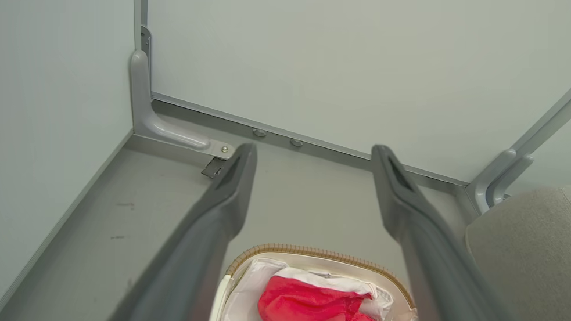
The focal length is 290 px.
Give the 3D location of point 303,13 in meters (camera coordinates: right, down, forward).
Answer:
(0.036, -0.293, 0.531)

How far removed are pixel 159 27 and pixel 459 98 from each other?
69.6 centimetres

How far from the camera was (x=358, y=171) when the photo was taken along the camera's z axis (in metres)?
0.840

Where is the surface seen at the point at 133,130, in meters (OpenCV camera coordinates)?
(-0.312, -0.064, 0.596)

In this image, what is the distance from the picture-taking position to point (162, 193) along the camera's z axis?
0.616 m

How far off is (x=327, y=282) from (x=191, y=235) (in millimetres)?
401

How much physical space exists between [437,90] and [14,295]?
0.863 m

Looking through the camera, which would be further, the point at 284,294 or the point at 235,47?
the point at 235,47

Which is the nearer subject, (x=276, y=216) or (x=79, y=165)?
(x=79, y=165)

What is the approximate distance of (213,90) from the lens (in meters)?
0.674

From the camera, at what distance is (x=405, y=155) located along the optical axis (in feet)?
2.535

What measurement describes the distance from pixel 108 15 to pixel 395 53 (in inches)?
20.47

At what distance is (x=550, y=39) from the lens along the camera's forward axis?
52.0 centimetres

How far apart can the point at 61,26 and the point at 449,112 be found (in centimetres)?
75.2

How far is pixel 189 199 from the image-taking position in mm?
621

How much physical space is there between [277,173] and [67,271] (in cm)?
45.3

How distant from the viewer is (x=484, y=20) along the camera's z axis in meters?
0.508

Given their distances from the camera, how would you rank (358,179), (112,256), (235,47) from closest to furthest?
(112,256), (235,47), (358,179)

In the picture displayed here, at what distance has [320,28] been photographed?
55.0cm

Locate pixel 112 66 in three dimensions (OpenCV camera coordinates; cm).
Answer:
(-26.8, -14.7, 43.9)

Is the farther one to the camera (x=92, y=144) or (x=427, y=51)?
(x=427, y=51)

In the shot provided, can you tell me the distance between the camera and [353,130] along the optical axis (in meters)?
0.728

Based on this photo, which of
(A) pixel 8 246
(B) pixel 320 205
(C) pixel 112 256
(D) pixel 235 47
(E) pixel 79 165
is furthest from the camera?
(B) pixel 320 205
